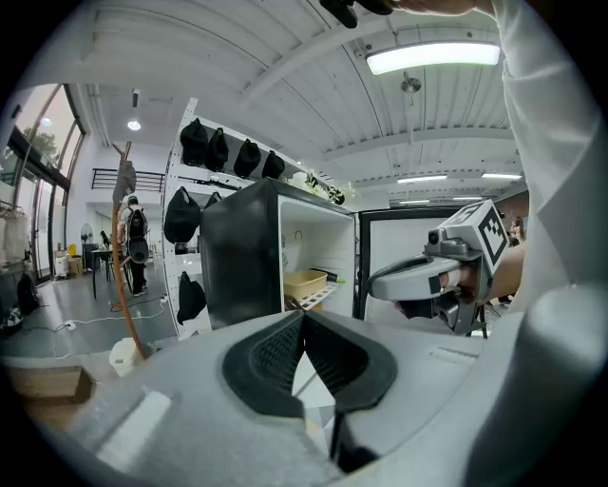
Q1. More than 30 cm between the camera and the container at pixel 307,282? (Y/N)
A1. Y

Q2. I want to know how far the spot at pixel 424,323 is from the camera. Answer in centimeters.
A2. It's roughly 34.2 cm from the lens.

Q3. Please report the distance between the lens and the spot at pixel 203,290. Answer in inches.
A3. Maybe 24.6 in.

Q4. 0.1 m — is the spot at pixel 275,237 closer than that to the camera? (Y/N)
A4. N

